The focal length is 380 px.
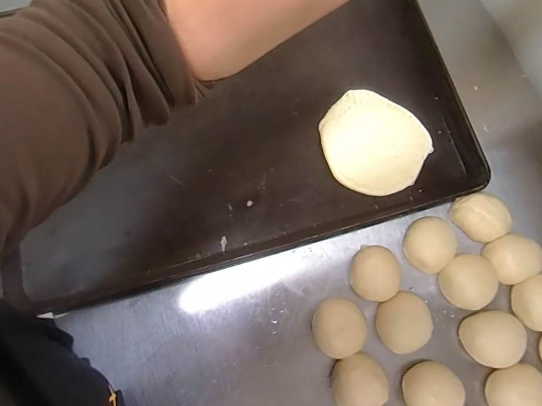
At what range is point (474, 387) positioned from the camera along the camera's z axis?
1.499 ft

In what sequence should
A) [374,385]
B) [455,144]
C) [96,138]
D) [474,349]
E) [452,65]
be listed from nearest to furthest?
[96,138] < [374,385] < [474,349] < [455,144] < [452,65]

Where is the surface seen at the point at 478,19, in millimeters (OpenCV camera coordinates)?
(325, -287, 598)

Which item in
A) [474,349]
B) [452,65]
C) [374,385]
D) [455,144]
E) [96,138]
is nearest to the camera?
[96,138]

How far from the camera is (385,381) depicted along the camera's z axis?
16.35 inches

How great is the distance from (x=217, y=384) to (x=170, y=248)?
6.60 inches

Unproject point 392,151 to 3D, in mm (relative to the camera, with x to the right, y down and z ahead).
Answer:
(161, -68, 507)

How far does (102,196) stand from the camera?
0.486 meters

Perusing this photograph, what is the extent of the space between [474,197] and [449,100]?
5.69 inches

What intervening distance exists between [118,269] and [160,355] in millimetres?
113

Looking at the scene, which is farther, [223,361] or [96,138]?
[223,361]

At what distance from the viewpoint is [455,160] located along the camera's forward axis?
1.665 feet

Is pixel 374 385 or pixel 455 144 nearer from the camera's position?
pixel 374 385

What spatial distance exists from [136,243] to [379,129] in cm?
34.8

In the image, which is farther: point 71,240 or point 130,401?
point 71,240

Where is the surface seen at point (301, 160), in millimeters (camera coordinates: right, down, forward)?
(40, -56, 506)

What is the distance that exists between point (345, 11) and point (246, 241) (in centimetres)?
36.3

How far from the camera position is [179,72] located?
0.236m

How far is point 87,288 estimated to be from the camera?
453mm

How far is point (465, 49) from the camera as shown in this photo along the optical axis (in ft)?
2.049

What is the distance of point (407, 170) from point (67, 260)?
440 millimetres

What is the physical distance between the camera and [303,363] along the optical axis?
0.445 m

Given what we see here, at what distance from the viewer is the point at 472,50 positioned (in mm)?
619
